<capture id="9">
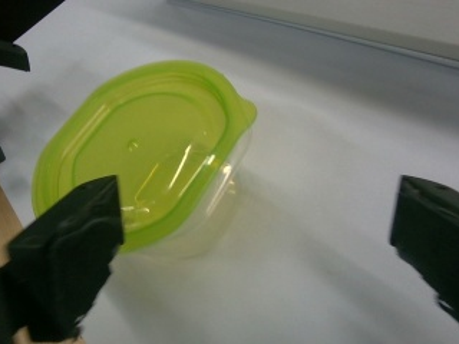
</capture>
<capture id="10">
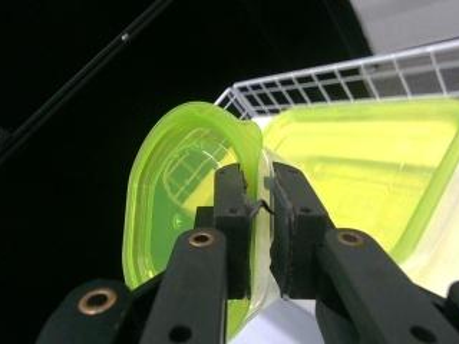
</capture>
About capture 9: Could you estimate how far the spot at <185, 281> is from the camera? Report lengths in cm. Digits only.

16.7

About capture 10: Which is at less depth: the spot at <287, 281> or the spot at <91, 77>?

spot at <287, 281>

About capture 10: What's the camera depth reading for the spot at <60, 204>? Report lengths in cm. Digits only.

107.6

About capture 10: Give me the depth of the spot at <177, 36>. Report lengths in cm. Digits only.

117.4

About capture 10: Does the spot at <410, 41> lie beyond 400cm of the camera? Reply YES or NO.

NO

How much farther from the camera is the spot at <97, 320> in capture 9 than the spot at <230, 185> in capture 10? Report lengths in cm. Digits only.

7.6

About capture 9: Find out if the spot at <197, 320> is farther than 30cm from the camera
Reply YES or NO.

NO

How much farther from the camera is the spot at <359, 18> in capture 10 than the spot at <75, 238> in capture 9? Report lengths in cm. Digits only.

165.9

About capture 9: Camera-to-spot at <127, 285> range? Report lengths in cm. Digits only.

17.9

